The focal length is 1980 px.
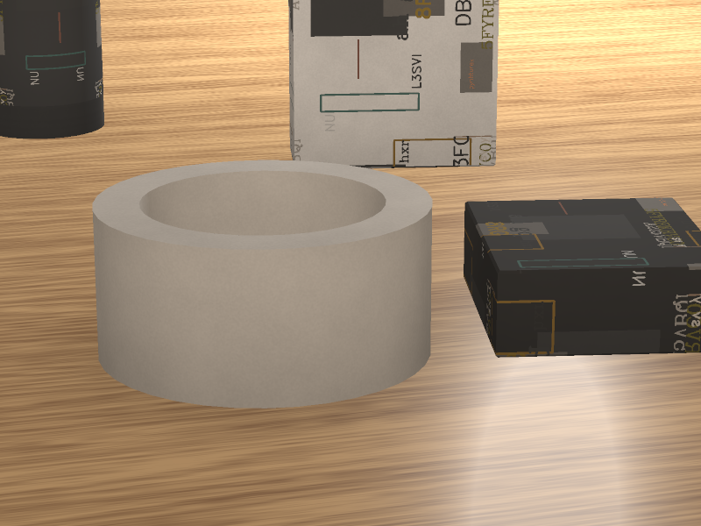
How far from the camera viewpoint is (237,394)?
57.3 cm

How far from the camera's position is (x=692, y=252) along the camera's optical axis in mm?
625

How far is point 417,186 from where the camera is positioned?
24.69 inches

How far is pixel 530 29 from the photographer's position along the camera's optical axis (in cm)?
116.0

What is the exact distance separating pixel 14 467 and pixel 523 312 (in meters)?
0.169

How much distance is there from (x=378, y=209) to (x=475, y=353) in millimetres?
55

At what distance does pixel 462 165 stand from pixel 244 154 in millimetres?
97

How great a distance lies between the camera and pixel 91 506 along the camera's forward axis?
508 mm

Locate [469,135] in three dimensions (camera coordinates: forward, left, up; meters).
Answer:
(0.842, -0.050, 0.054)

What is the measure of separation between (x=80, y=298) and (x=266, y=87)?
350 millimetres

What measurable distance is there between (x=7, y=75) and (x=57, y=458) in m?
0.384

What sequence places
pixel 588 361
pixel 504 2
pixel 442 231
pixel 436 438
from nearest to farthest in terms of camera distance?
pixel 436 438
pixel 588 361
pixel 442 231
pixel 504 2

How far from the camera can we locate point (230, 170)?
0.647 meters

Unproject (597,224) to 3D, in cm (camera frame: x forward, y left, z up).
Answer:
(65.6, -8.2, 1.3)

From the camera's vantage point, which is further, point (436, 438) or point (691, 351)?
point (691, 351)

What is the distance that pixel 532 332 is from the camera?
2.012ft

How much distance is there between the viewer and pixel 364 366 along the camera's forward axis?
581 millimetres

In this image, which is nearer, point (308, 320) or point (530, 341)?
point (308, 320)

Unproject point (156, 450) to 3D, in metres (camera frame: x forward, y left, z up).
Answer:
(0.544, 0.053, -0.051)

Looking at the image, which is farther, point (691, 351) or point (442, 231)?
point (442, 231)

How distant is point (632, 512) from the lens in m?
0.504

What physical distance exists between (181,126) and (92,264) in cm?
21.9

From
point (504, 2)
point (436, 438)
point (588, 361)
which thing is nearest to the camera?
point (436, 438)
